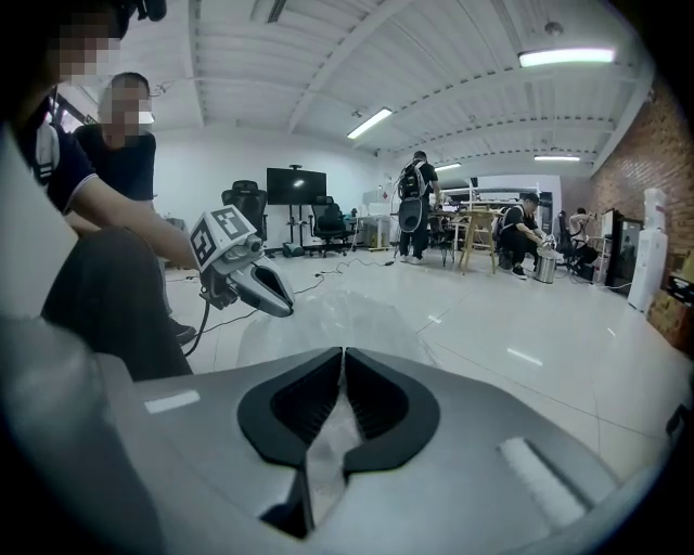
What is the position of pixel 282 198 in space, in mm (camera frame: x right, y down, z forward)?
(-1216, -1400, 2850)

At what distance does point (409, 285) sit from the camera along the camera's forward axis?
1.325m

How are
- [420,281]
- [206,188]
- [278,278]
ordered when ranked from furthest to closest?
[206,188] > [420,281] > [278,278]

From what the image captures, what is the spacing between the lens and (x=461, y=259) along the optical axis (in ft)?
6.405

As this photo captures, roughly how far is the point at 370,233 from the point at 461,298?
3.359m

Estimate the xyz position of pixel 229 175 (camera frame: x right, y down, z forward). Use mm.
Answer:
(-2227, -1854, 2450)

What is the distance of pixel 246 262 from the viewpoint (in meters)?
0.232

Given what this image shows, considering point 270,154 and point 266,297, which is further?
point 270,154

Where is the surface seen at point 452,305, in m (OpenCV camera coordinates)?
(0.674, 0.208, 0.923)

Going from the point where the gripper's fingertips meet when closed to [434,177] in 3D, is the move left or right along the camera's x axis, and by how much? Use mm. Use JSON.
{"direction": "right", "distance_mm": 1152}

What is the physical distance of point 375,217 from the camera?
3.241m

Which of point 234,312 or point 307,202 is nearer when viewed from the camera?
point 234,312

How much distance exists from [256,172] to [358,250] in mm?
2694

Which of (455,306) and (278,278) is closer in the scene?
(278,278)

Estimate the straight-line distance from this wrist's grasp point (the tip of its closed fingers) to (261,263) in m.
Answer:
0.213

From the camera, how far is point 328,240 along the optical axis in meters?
2.926

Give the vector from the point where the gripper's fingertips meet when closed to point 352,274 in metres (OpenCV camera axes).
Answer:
(0.074, -0.028, 1.571)

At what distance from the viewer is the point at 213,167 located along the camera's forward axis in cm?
223.3

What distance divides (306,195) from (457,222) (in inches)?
145.29

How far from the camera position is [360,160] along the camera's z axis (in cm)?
394.9

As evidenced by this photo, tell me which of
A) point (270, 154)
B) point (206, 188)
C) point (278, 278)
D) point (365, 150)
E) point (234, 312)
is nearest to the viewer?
point (278, 278)

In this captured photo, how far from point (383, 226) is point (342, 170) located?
1.758m

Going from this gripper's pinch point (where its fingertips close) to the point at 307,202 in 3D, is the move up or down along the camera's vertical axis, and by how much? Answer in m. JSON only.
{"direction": "up", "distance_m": 1.471}

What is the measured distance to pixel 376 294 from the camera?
1.150 meters

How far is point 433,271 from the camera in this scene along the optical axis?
1.769 metres

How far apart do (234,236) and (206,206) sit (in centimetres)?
344.3

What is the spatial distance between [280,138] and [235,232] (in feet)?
13.209
